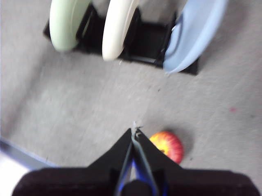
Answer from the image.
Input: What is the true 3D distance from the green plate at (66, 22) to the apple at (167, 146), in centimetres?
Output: Approximately 32.9 centimetres.
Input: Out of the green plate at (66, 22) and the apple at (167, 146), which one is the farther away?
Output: I think the green plate.
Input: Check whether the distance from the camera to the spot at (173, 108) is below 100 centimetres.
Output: yes
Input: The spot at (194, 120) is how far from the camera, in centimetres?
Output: I'd estimate 39.9 centimetres.
